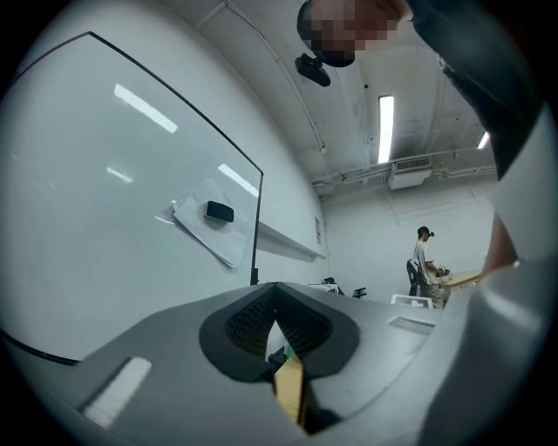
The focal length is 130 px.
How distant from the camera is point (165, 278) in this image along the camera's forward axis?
269 mm

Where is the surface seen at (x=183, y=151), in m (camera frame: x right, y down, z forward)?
(-0.329, -0.245, 0.361)

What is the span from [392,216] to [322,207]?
1801mm

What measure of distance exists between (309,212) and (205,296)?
6.808 feet

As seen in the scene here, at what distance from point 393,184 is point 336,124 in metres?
2.109

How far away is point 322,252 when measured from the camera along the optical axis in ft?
8.552

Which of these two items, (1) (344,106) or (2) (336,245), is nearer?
(1) (344,106)

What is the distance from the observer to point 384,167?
101.12 inches

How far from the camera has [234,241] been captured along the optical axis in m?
0.518

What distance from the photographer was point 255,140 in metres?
1.143

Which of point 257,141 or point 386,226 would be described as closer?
point 257,141

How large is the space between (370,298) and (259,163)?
129.56 inches

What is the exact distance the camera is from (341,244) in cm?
294.4

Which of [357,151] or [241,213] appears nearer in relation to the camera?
[241,213]

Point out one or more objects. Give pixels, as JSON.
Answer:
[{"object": "person", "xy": [425, 262]}]

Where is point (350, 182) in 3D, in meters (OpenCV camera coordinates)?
(1.883, -1.044, 3.136)

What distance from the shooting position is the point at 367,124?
1.798 meters

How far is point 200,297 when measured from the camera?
0.346 m
